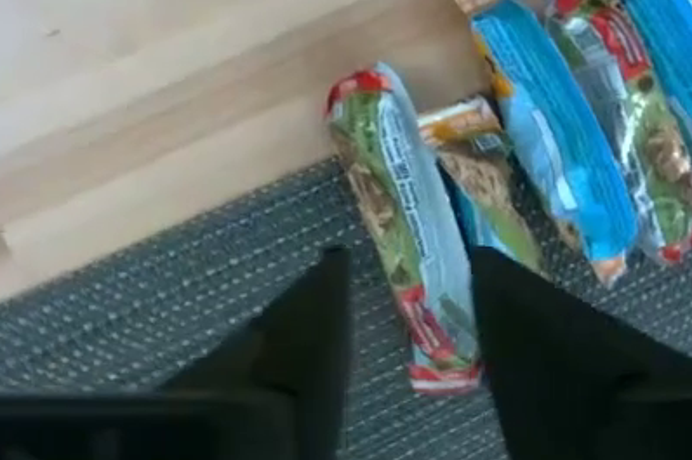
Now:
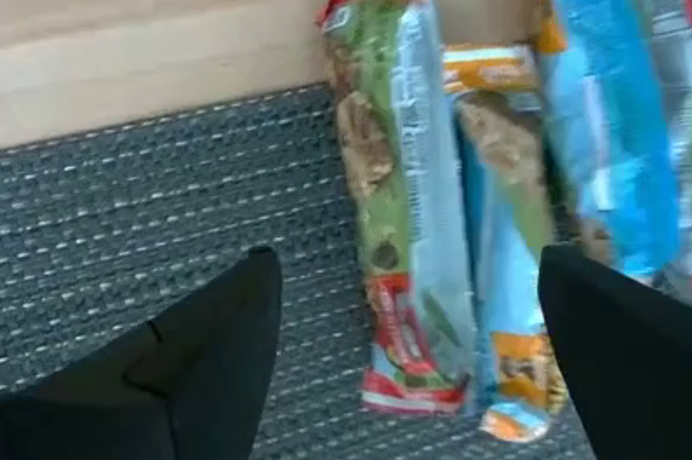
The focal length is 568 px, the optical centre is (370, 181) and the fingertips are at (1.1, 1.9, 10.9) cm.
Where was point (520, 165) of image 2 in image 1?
[491, 190]
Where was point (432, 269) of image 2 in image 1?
[441, 279]
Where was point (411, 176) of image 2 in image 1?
[410, 214]
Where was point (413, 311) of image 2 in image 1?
[431, 313]
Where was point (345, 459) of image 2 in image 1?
[409, 435]
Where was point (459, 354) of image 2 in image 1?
[475, 340]
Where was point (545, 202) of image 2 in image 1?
[515, 214]
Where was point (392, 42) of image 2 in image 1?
[376, 122]
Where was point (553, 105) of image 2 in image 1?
[514, 136]
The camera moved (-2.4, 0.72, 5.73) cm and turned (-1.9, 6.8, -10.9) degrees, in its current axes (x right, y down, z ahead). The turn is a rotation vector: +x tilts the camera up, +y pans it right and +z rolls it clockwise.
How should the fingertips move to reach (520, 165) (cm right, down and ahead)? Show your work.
Same point in image 1: (491, 190)
Lens distortion: small
Without the rotation = (491, 190) rotated by (1.9, -6.8, 10.9) degrees = (420, 187)
Disparity in x = 420 − 520 = -100 px
Pixels from centre = 420 − 370 = 50 px
Depth = (focal length × move right − pixels from centre × move ahead) / disparity = (568 × (-2.4) − 50 × 5.73) / (-100) = (-1363.2 − 286.5) / (-100) = -1649.7 / (-100) = 16.5 cm
Right of the camera = (x − centre x) × depth / focal length = (520 − 370) × 16.5 / 568 = 4.4 cm
Down from the camera = (y − centre y) × depth / focal length = (165 − 181) × 16.5 / 568 = -0.5 cm
Offset = (right, down, depth) − fingertips = (4.4, -0.5, 16.5) − (1.1, 1.9, 10.9) = (3.3, -2.4, 5.6) cm
Between the fingers? no
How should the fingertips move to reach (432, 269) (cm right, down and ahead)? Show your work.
Same point in image 1: (441, 279)
Lens distortion: small
Without the rotation = (441, 279) rotated by (1.9, -6.8, 10.9) degrees = (356, 264)
Disparity in x = 356 − 432 = -76 px
Pixels from centre = 356 − 370 = -14 px
Depth = (focal length × move right − pixels from centre × move ahead) / disparity = (568 × (-2.4) − (-14) × 5.73) / (-76) = (-1363.2 − (-80.22)) / (-76) = -1282.98 / (-76) = 16.9 cm
Right of the camera = (x − centre x) × depth / focal length = (432 − 370) × 16.9 / 568 = 1.8 cm
Down from the camera = (y − centre y) × depth / focal length = (269 − 181) × 16.9 / 568 = 2.6 cm
Offset = (right, down, depth) − fingertips = (1.8, 2.6, 16.9) − (1.1, 1.9, 10.9) = (0.7, 0.7, 6.0) cm
Between the fingers? no
